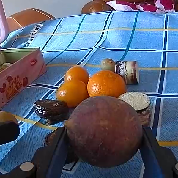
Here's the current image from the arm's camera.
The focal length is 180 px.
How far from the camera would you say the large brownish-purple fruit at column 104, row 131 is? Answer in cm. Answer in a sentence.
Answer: Relative to the camera, the large brownish-purple fruit at column 104, row 131 sits at a depth of 9.6 cm.
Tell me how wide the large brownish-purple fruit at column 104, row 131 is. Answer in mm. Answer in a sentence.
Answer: To fit around the large brownish-purple fruit at column 104, row 131, the fingers should spread 44 mm.
